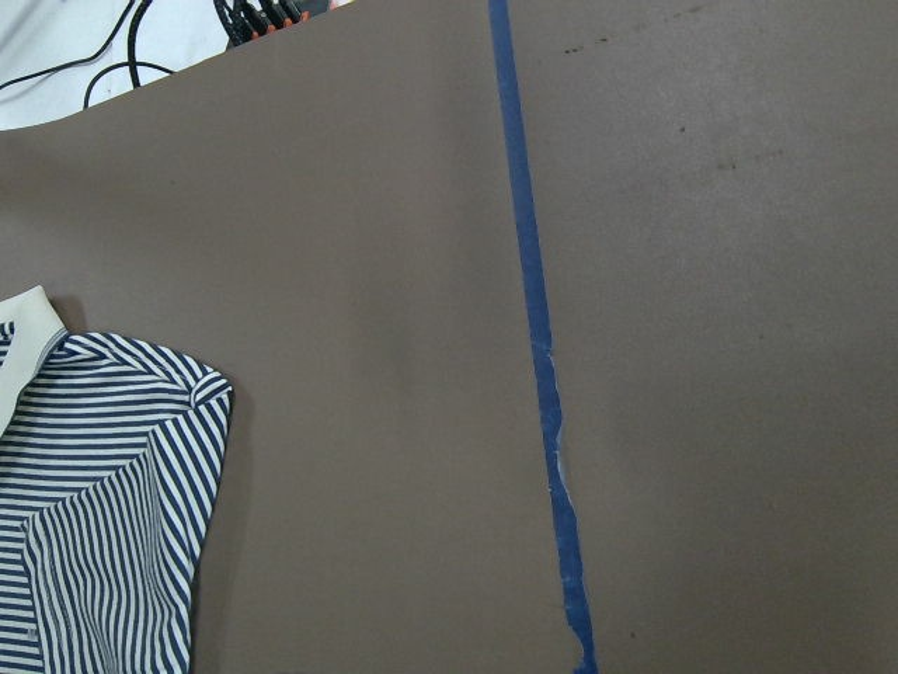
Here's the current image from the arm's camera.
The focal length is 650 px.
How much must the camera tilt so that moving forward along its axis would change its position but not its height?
approx. 66 deg

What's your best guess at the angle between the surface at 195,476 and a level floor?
approx. 21 deg

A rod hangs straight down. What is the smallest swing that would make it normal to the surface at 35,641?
approx. 0 deg

